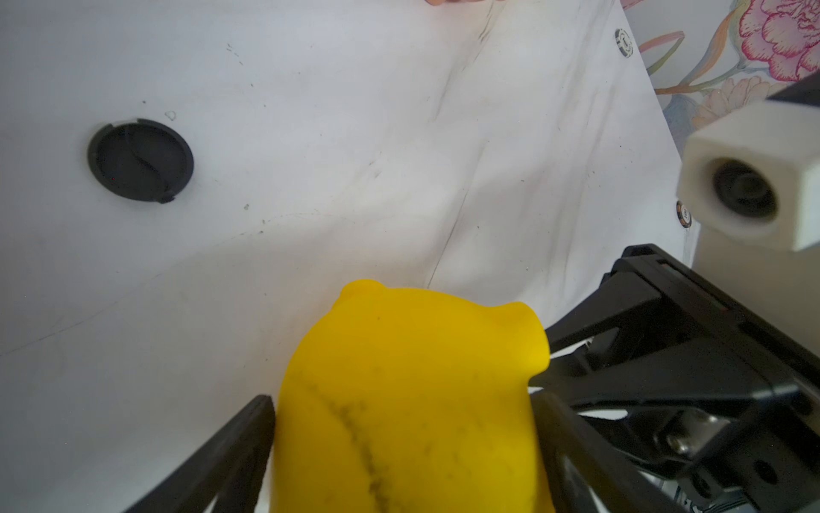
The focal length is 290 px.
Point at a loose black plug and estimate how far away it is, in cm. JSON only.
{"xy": [141, 160], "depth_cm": 12.7}
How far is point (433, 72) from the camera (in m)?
0.229
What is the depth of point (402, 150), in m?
0.202
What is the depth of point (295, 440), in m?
0.082
